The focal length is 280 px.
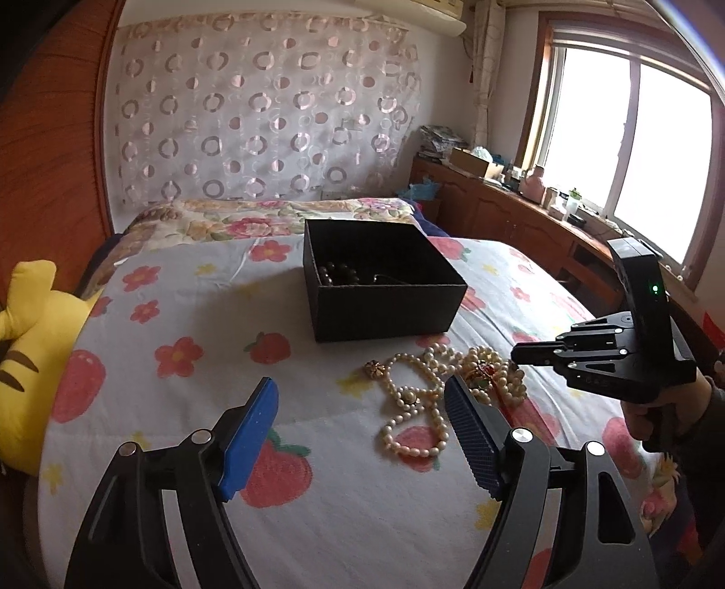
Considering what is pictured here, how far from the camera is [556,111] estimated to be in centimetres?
125.4

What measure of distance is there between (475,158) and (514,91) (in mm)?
773

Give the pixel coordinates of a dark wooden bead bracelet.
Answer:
(338, 274)

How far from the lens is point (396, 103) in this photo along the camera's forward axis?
1.713m

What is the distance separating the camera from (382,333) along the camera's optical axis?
0.237m

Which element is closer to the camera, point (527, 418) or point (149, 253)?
point (527, 418)

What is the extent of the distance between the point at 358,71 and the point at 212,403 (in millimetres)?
2195

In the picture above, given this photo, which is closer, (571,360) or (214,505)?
(214,505)

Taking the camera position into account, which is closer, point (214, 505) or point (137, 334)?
point (214, 505)

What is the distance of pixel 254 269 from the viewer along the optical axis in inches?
11.71

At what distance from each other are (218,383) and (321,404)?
0.077m

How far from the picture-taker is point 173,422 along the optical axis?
0.144 metres

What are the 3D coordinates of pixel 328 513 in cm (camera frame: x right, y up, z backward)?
(-1.9, -11.3, -12.3)

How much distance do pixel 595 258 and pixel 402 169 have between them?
5.438 feet

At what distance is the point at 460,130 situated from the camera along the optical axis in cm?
193.4

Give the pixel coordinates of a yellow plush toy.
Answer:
(32, 335)

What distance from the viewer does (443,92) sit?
1.742m

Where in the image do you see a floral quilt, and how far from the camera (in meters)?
(253, 222), 1.052 meters

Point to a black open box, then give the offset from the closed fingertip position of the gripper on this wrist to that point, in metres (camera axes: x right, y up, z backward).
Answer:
(385,289), offset (0.017, 0.048, -0.075)

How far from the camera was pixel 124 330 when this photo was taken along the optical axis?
0.627ft

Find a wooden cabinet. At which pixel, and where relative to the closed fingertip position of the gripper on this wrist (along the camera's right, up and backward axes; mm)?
(521, 213), offset (889, 566, -1183)

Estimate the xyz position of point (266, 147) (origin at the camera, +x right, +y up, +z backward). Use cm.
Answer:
(-67.4, 112.4, -164.2)
